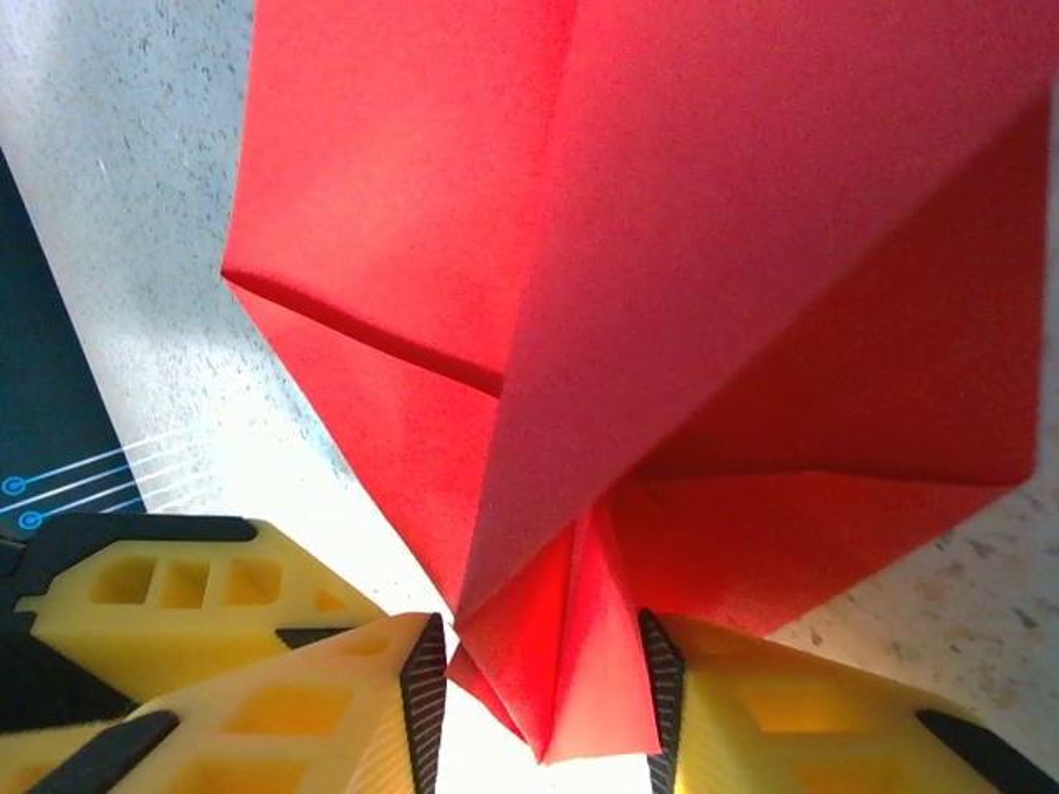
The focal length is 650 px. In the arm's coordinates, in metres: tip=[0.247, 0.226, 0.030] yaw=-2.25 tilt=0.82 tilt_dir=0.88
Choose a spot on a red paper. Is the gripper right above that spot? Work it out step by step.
Red paper: pixel (664, 224)
Where the gripper would land: (544, 641)
Error right in the image ≈ 0.006 m
Error up in the image ≈ 0.058 m
Image right, in the arm's axes = (cos(yaw), sin(yaw)) = (cos(-2.25), sin(-2.25)) = (-0.628, -0.778)
Image up, in the arm's axes = (-sin(yaw), cos(yaw)) = (0.778, -0.628)
Move = error right × image right + error up × image up = 0.006 × (-0.628, -0.778) + 0.058 × (0.778, -0.628) = (0.041, -0.041) m
New position = tip + move = (0.247, 0.226) + (0.041, -0.041) = (0.288, 0.185) m
Distance to move = √(0.041² + (-0.041)²) = 0.058 m
Lined up (within 0.02 m)? 0.058 ≥ 0.02, so no
